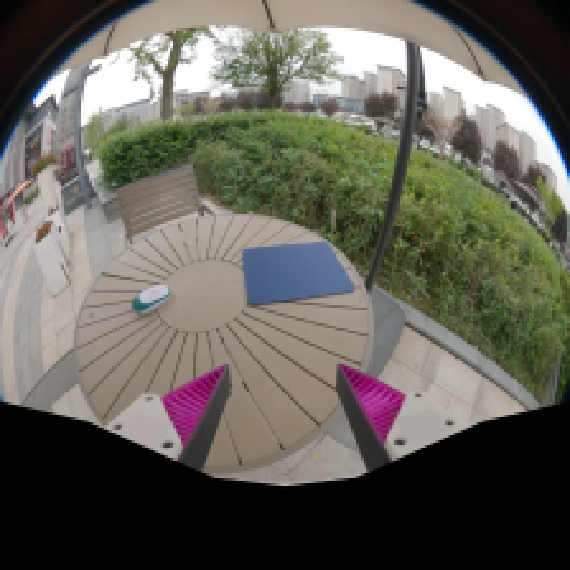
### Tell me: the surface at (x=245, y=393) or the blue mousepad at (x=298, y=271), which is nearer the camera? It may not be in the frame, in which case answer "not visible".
surface at (x=245, y=393)

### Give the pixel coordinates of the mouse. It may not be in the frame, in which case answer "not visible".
(x=153, y=296)

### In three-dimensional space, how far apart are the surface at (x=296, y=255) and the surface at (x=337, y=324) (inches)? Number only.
9.3

